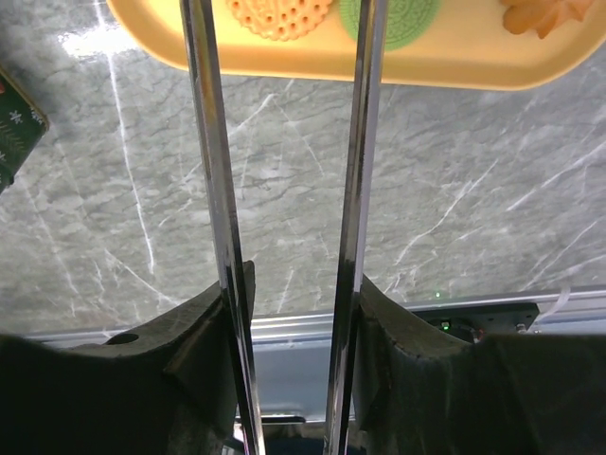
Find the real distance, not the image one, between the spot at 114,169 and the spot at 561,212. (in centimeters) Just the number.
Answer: 32.8
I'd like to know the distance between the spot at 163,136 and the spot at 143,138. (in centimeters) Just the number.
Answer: 1.3
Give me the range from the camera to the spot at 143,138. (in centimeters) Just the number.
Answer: 22.7
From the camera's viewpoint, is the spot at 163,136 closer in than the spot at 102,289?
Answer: yes
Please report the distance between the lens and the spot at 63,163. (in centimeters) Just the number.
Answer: 24.2
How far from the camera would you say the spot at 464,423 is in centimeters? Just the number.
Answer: 4.0
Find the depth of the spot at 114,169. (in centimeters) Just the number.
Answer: 24.6
